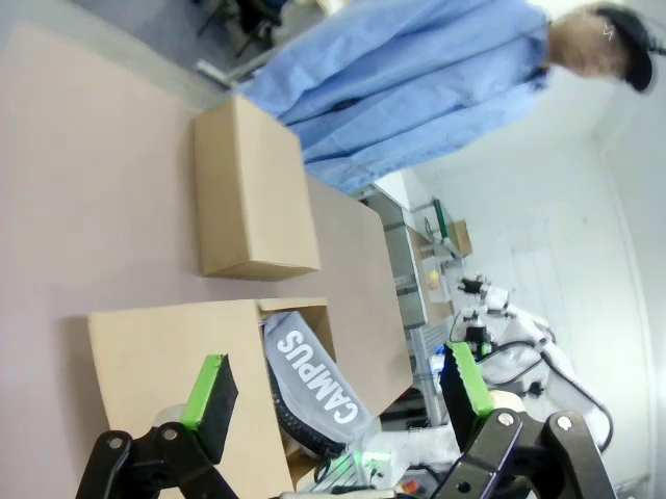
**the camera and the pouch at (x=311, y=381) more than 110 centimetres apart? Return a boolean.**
false

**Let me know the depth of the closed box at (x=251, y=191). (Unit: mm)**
Roughly 468 millimetres from the viewpoint.

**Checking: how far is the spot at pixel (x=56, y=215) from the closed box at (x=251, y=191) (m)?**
About 0.241 metres apart.

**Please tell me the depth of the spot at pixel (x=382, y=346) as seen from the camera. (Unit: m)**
About 0.984 metres.

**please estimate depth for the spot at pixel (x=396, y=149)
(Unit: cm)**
83.3 centimetres from the camera.

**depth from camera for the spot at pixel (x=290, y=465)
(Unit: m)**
0.457 metres, roughly.

